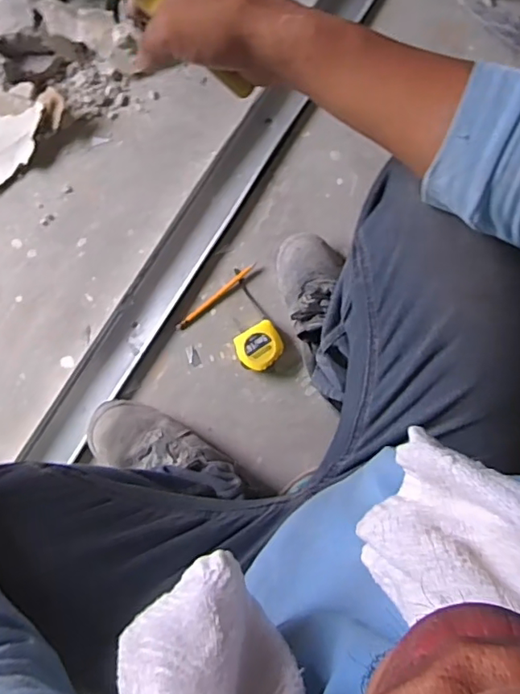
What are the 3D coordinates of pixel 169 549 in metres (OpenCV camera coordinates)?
(-0.077, 0.173, 0.461)

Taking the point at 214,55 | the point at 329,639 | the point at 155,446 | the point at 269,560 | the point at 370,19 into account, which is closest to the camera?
the point at 329,639

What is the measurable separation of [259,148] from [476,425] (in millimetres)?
592

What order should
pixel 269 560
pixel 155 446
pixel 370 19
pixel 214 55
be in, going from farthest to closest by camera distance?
pixel 370 19 → pixel 155 446 → pixel 269 560 → pixel 214 55

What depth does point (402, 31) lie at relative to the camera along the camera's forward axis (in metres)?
0.861

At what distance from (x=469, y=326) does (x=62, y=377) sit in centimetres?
64.4

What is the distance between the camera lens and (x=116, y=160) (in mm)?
859

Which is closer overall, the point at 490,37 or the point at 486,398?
the point at 486,398

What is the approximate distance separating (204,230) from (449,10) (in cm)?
52.4

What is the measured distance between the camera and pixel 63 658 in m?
0.392

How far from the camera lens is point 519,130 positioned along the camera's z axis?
31.8 centimetres

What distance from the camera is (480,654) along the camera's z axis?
0.091m

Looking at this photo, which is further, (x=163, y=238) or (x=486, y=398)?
(x=163, y=238)

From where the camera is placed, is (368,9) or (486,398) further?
(368,9)

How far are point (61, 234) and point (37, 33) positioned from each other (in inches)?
11.65

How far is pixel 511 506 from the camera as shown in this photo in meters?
0.252

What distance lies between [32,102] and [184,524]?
681 mm

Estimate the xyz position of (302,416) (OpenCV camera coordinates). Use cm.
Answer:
(6.8, 11.2, 86.7)

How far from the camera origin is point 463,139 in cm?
32.9

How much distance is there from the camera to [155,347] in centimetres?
86.4

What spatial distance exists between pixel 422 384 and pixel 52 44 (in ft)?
2.505

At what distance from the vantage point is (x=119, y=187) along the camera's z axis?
85.8 centimetres

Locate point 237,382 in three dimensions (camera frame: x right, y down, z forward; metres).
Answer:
(-0.035, 0.057, 0.861)
